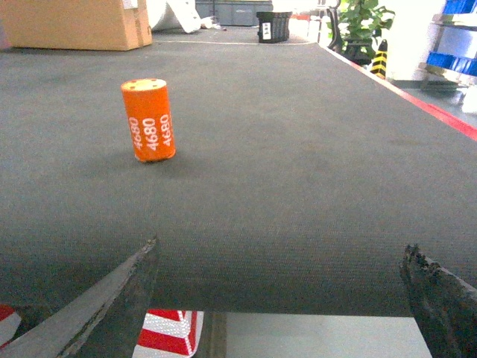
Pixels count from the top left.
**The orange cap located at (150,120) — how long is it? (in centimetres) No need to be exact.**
8 cm

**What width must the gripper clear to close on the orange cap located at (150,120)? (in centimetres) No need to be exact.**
4 cm

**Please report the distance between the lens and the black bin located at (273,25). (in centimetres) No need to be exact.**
137 cm

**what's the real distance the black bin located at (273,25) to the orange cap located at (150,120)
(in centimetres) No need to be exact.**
128 cm

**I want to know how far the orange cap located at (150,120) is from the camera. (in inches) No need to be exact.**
12 in

